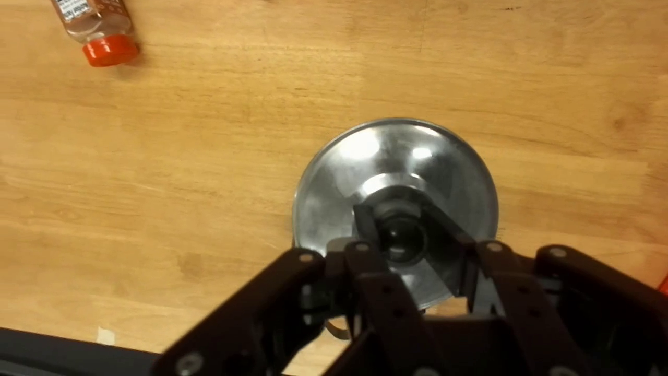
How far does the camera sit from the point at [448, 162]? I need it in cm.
17.0cm
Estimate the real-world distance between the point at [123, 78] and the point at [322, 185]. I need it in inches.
12.5in
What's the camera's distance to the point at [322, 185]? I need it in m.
0.180m
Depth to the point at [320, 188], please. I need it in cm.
18.0cm
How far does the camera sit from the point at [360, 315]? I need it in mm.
104mm
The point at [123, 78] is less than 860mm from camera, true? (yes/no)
Yes
